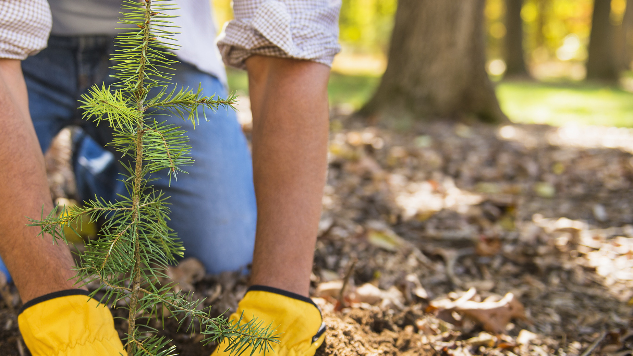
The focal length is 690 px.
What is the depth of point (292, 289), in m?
0.748
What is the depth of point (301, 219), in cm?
76.6
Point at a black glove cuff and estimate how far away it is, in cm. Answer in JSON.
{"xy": [293, 297], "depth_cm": 73.3}
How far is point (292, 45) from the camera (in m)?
0.770
